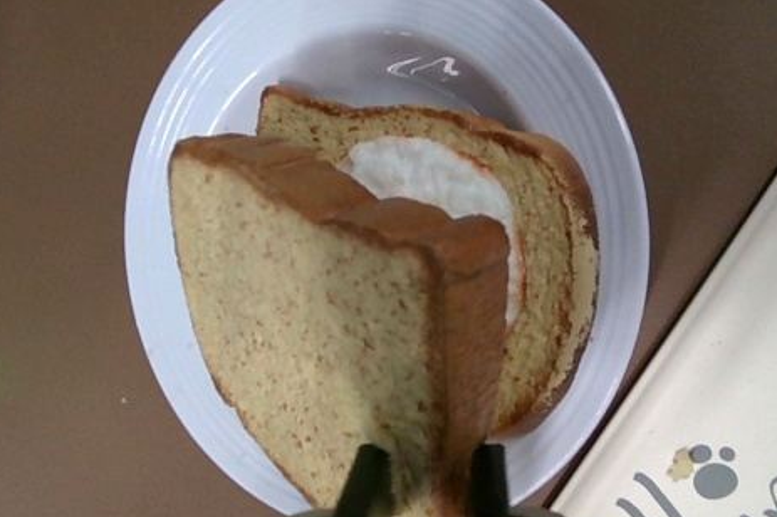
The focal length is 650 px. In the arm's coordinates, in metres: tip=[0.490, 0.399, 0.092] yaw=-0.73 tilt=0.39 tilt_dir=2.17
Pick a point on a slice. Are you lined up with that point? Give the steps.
Slice: pixel (346, 306)
Where the gripper would land: (432, 477)
Offset right in the picture ≈ -0.010 m
Offset up in the picture ≈ 0.045 m
Picture right, in the arm's axes = (cos(yaw), sin(yaw)) = (cos(-0.73), sin(-0.73)) = (0.745, -0.667)
Picture up, in the arm's axes = (-sin(yaw), cos(yaw)) = (0.667, 0.745)
Move = offset right * picture right + offset up * picture up = -0.010 * (0.745, -0.667) + 0.045 * (0.667, 0.745) = (0.023, 0.040) m
Goal = tip + move = (0.490, 0.399) + (0.023, 0.040) = (0.513, 0.439) m
Length of the move = sqrt(0.023^2 + 0.040^2) = 0.046 m
Lined up (within 0.02 m)? 0.046 >= 0.02, so no
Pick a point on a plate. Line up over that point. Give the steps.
Plate: pixel (373, 20)
Where the gripper would land: (432, 477)
Offset right in the picture ≈ -0.053 m
Offset up in the picture ≈ 0.138 m
Picture right, in the arm's axes = (cos(yaw), sin(yaw)) = (cos(-0.73), sin(-0.73)) = (0.745, -0.667)
Picture up, in the arm's axes = (-sin(yaw), cos(yaw)) = (0.667, 0.745)
Move = offset right * picture right + offset up * picture up = -0.053 * (0.745, -0.667) + 0.138 * (0.667, 0.745) = (0.053, 0.138) m
Goal = tip + move = (0.490, 0.399) + (0.053, 0.138) = (0.543, 0.537) m
Length of the move = sqrt(0.053^2 + 0.138^2) = 0.148 m
Lined up before moving (within 0.02 m)? 0.148 >= 0.02, so no
